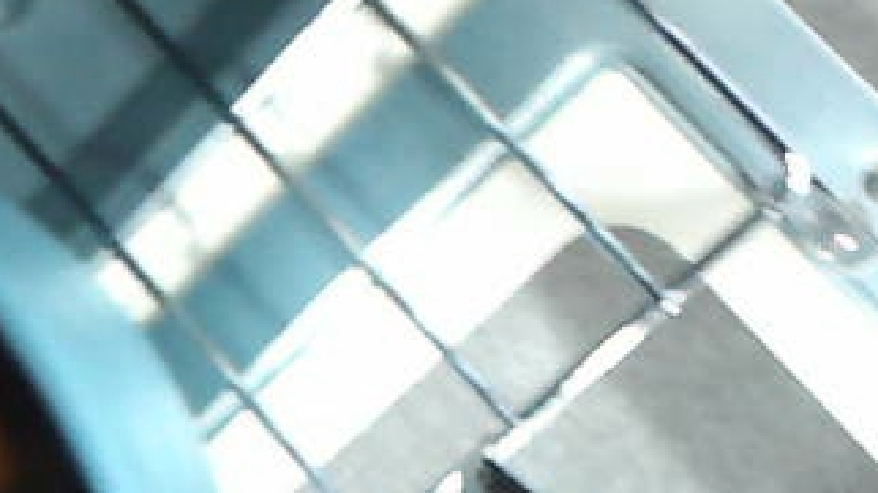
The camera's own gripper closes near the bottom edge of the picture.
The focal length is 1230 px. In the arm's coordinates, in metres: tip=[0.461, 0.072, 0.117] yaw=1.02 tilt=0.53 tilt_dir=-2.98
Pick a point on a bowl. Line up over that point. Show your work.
Bowl: pixel (118, 420)
Going straight down, the gripper lands at: (315, 486)
Offset right in the image ≈ -0.003 m
Offset up in the image ≈ 0.011 m
Image right, in the arm's axes = (cos(yaw), sin(yaw)) = (cos(1.02), sin(1.02)) = (0.523, 0.852)
Image up, in the arm's axes = (-sin(yaw), cos(yaw)) = (-0.852, 0.523)
Move = offset right × image right + offset up × image up = -0.003 × (0.523, 0.852) + 0.011 × (-0.852, 0.523) = (-0.011, 0.003) m
New position = tip + move = (0.461, 0.072) + (-0.011, 0.003) = (0.450, 0.075) m
Length of the move = √((-0.011)² + 0.003²) = 0.011 m
Lined up already (within 0.02 m)? 0.011 < 0.02, so yes
